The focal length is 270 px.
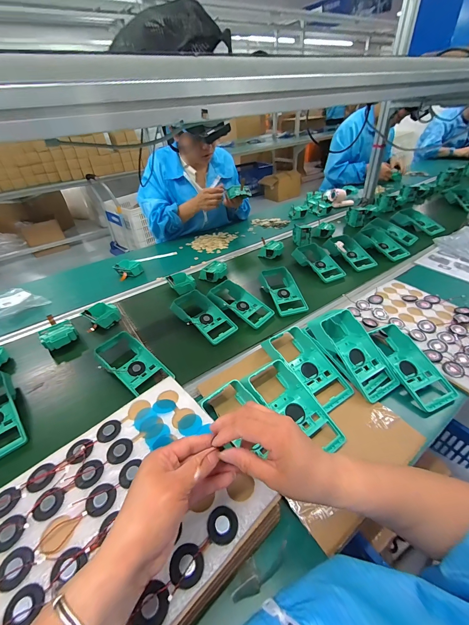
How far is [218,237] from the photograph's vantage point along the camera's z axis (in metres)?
1.170

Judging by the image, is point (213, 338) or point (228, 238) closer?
point (213, 338)

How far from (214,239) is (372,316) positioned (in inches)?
28.43

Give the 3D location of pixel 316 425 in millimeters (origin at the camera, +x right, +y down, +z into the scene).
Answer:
(138, 189, 452)

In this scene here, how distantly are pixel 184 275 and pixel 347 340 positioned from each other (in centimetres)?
52.9

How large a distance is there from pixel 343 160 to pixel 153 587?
206.5 cm

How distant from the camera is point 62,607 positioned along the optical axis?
0.183 m

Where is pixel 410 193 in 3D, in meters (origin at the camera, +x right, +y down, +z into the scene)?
(0.933, -0.629, 1.425)

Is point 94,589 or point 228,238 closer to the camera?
point 94,589

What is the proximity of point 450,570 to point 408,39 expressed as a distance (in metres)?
1.596

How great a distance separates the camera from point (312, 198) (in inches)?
56.24

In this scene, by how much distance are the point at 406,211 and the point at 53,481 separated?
1.450m

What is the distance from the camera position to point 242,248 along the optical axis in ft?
3.505

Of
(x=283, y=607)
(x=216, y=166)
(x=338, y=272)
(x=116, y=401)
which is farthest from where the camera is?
(x=216, y=166)

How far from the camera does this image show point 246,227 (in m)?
1.294

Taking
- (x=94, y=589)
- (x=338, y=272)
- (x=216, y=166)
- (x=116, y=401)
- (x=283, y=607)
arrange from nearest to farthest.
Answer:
(x=94, y=589) → (x=283, y=607) → (x=116, y=401) → (x=338, y=272) → (x=216, y=166)

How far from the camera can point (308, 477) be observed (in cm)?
25.1

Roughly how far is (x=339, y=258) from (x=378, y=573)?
2.804 feet

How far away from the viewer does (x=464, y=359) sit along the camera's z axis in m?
0.555

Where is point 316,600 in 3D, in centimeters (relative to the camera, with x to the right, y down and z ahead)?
(6.8, 24.1, 22.5)

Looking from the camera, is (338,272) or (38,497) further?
(338,272)

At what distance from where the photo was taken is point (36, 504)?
32.5 cm

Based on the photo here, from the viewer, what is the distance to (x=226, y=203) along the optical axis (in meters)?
1.140
